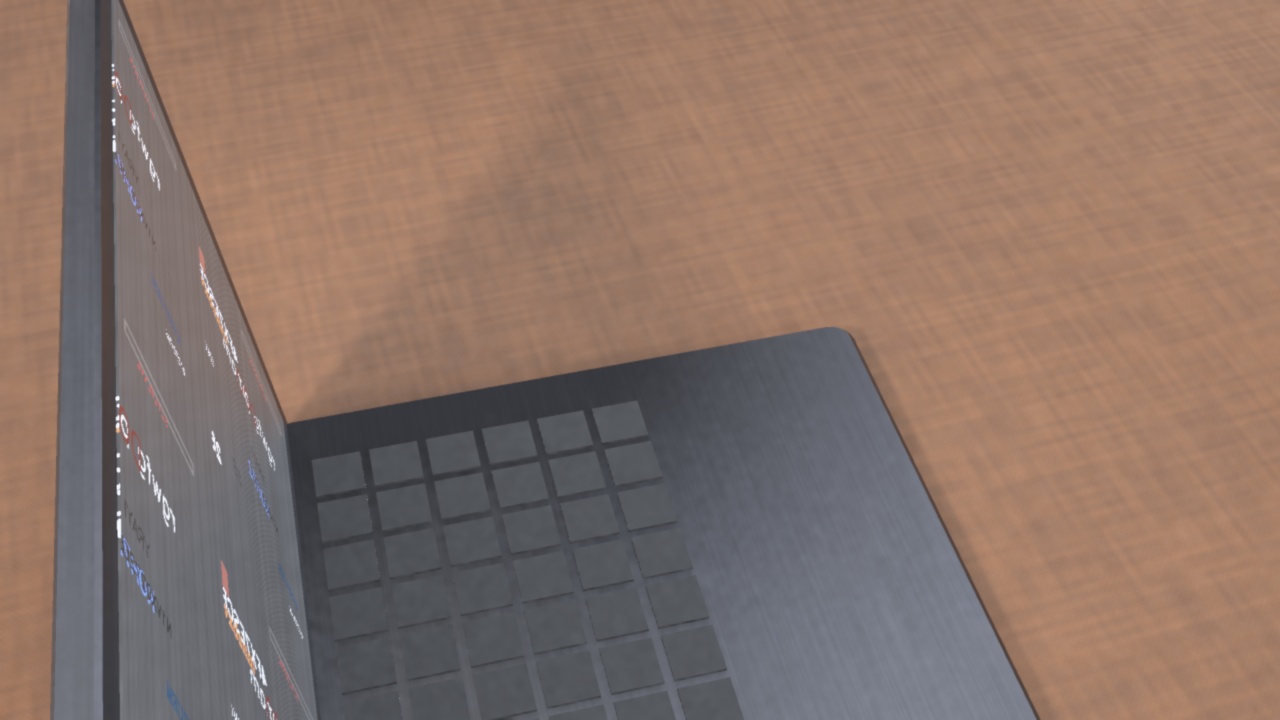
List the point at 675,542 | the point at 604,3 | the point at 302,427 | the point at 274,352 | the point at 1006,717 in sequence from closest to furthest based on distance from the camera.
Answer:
the point at 1006,717 → the point at 675,542 → the point at 302,427 → the point at 274,352 → the point at 604,3

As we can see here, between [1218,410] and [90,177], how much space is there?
1.283 ft

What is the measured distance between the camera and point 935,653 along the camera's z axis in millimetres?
459

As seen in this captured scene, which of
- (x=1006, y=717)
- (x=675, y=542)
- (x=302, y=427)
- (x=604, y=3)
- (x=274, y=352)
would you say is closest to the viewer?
(x=1006, y=717)

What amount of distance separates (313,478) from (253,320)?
95mm

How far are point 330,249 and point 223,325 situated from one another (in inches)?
6.75

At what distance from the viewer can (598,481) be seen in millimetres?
504

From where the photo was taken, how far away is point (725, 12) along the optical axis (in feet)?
2.364

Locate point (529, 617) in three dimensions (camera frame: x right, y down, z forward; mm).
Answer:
(-33, 78, 467)

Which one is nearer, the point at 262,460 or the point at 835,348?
the point at 262,460

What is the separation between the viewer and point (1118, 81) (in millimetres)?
681

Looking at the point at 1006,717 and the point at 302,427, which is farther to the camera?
the point at 302,427

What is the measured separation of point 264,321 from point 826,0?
0.314 m

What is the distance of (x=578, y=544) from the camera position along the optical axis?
1.600ft

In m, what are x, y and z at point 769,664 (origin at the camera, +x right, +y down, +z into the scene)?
(0.038, 0.090, 0.456)

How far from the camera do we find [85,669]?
239 mm

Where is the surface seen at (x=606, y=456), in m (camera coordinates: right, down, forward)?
(-0.011, 0.032, 0.512)

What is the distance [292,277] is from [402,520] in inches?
5.60

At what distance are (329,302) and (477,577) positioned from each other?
0.504 feet

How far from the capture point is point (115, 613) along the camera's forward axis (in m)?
0.255

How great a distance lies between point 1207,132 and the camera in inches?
25.79

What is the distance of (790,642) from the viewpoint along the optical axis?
18.17 inches
